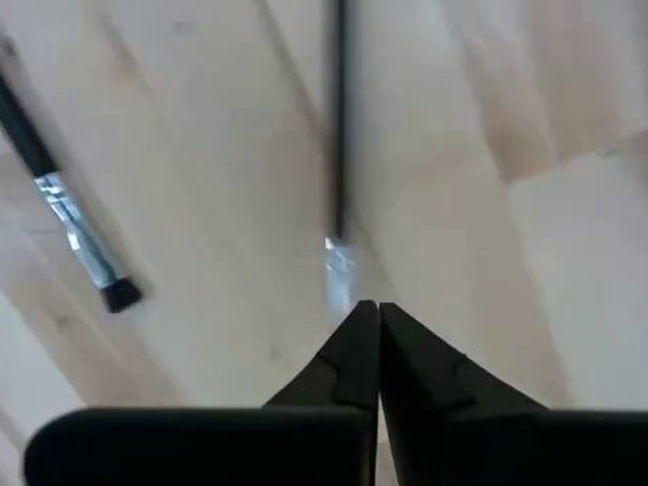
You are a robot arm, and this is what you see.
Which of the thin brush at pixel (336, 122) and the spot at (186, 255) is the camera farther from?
The spot at (186, 255)

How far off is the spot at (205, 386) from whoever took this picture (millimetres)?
Roughly 166 mm

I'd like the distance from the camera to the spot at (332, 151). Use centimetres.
Roughly 13.2 cm

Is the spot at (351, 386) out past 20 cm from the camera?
No

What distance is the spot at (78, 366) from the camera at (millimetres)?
Roughly 170 mm

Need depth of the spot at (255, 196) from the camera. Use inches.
Roughly 5.5 in

